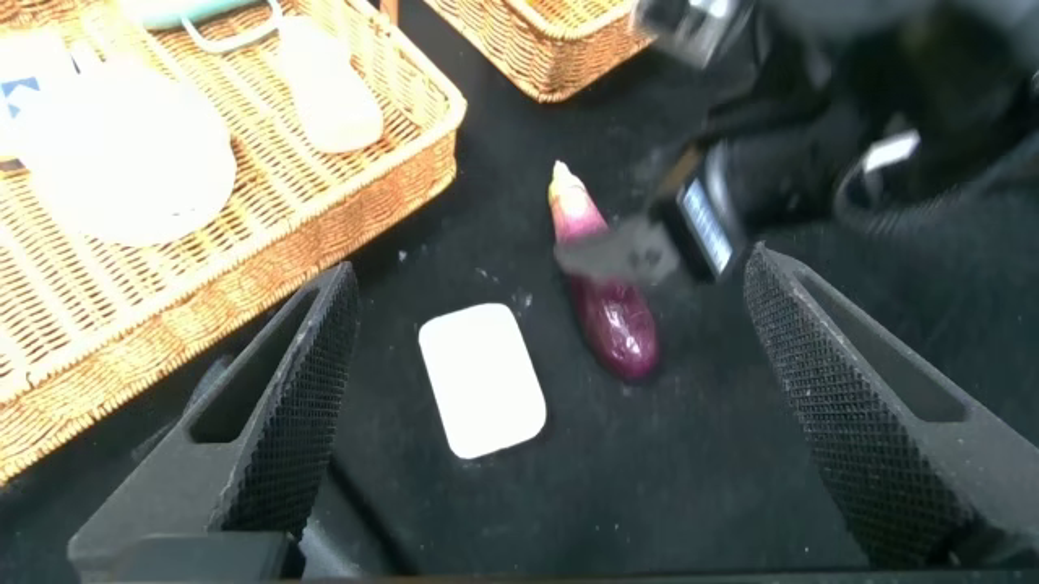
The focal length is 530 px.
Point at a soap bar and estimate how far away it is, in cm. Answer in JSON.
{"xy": [336, 106], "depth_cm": 35.7}
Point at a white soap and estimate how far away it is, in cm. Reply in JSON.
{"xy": [471, 341], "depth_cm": 31.7}
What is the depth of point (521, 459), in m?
0.312
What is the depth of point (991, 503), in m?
0.066
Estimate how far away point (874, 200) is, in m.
0.189
